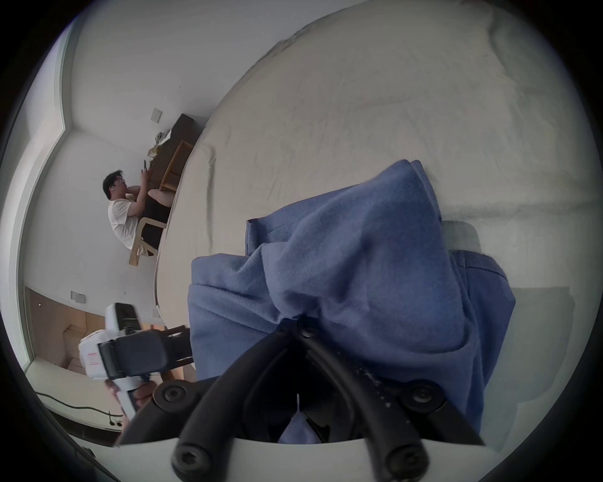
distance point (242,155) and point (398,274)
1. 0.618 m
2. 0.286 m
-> 2
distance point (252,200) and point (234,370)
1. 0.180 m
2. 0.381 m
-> 1
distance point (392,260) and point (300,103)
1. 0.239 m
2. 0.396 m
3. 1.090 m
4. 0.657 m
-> 1
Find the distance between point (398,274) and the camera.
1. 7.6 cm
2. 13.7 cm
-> 1
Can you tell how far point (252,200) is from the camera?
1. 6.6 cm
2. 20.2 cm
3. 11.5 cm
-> 2
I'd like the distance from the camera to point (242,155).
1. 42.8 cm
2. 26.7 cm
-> 2
